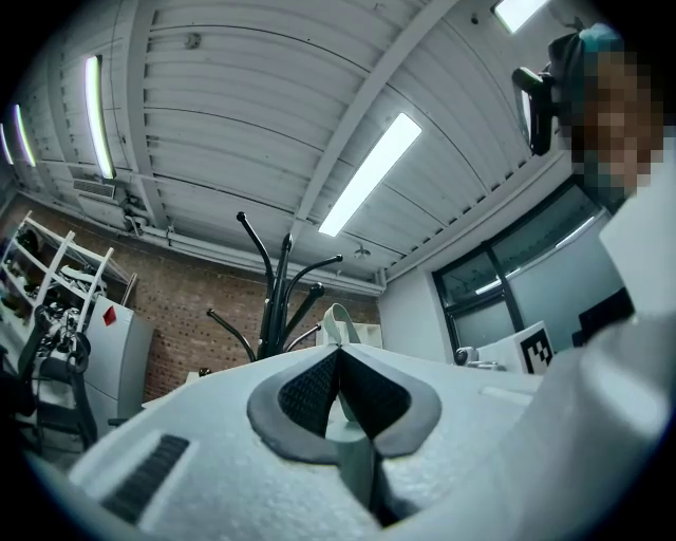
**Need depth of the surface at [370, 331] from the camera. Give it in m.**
2.377m

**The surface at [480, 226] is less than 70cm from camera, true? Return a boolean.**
false

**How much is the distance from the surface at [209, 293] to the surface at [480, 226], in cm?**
358.9cm

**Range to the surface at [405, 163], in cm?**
127.1cm

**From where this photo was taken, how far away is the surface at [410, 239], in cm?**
220.0cm

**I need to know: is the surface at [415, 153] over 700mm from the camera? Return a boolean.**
true

